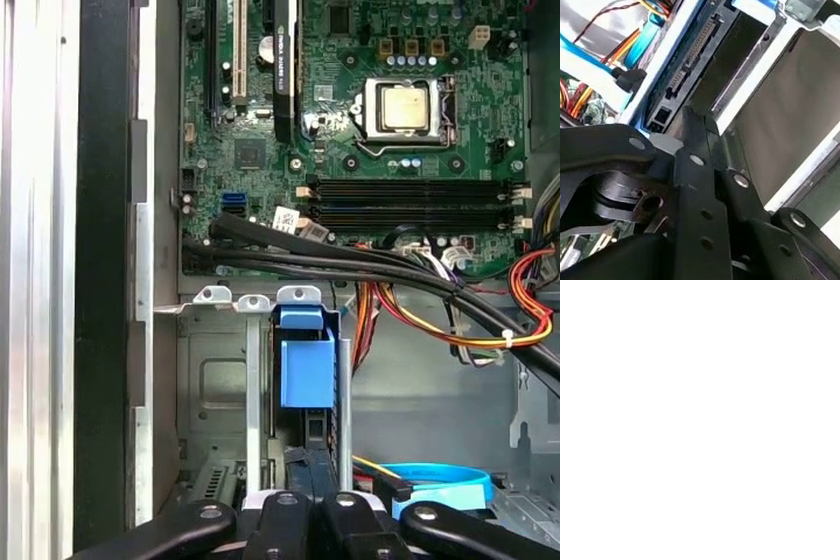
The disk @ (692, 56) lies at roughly 17.2 centimetres from the camera.
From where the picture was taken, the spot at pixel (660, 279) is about 7.6 centimetres away.
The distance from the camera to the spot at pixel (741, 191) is 12.2 centimetres.
